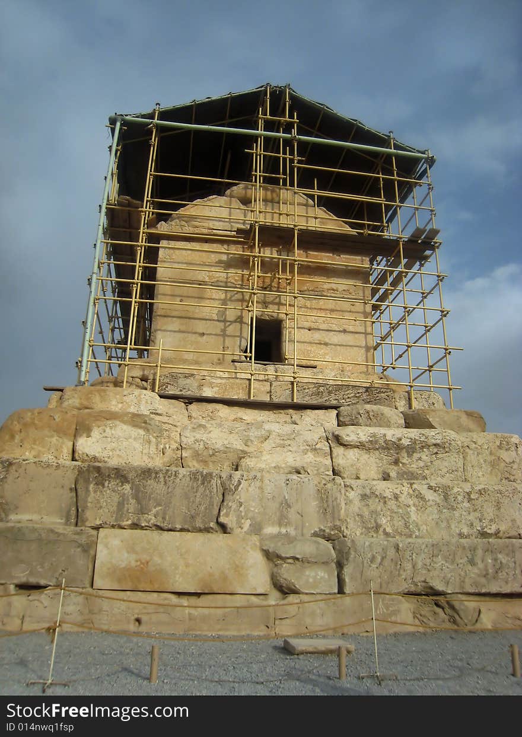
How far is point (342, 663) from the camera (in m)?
4.492
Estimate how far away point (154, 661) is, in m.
4.250
